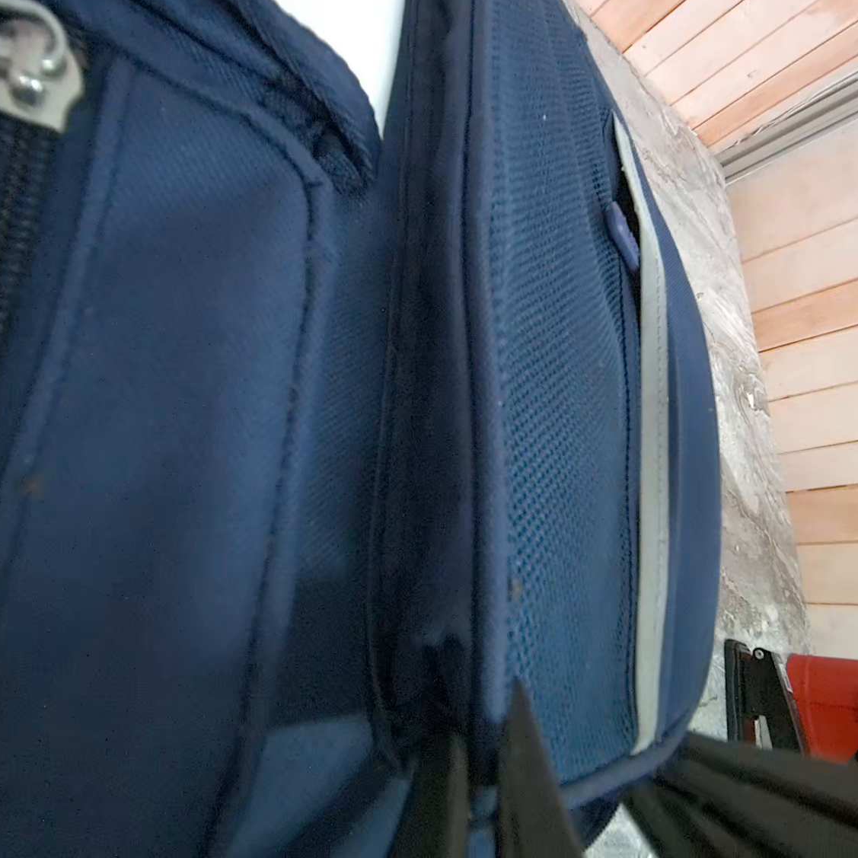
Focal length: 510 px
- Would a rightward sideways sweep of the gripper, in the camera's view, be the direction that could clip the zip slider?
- No
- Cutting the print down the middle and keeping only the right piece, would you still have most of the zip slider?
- No
